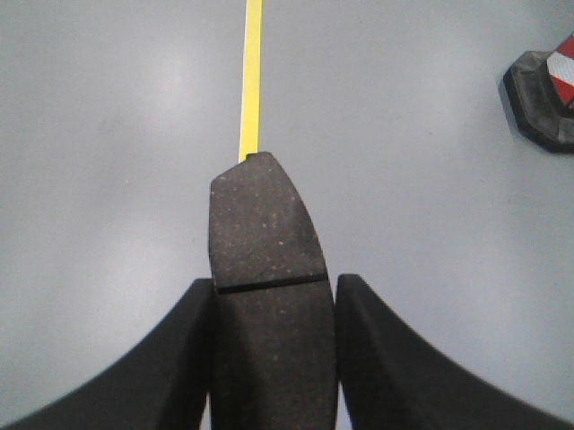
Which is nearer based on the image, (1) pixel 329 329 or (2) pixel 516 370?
(1) pixel 329 329

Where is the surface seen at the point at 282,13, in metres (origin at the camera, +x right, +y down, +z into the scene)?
(0.034, -0.636, 1.571)

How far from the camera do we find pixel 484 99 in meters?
1.39

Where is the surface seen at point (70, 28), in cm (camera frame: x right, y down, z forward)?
(-68.0, -56.0, 151.4)

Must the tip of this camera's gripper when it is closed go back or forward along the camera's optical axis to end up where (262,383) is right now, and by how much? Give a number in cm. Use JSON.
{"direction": "back", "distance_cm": 1.9}

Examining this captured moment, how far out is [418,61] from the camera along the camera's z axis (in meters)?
1.47

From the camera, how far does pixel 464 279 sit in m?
1.12

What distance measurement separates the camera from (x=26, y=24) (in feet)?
5.00

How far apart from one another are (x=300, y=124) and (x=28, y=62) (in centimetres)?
90.0

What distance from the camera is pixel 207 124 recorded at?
132.5cm

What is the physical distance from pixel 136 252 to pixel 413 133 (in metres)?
0.86

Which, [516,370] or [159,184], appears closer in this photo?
[516,370]

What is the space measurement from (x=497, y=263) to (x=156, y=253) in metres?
0.87

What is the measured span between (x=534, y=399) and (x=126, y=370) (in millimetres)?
1182

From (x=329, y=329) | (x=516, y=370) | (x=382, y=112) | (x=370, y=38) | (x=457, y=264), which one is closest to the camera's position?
(x=329, y=329)

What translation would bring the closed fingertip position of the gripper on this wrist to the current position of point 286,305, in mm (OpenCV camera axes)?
(3, -3, -11)

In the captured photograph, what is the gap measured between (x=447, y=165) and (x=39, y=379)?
1173 millimetres

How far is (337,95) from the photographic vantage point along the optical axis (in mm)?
1398

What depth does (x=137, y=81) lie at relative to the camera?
1.40m

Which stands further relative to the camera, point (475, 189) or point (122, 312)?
point (475, 189)

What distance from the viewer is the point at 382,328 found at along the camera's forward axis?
9.1cm

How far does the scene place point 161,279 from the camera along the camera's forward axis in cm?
110.9

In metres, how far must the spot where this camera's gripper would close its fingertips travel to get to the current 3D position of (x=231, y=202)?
0.03

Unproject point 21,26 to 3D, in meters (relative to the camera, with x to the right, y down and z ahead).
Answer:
(-0.850, -0.569, 1.521)

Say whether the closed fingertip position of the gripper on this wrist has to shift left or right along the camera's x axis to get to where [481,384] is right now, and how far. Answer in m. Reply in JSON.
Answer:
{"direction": "right", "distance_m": 0.032}

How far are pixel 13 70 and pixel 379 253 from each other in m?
1.26

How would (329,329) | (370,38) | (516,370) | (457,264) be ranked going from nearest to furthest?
(329,329) < (516,370) < (457,264) < (370,38)
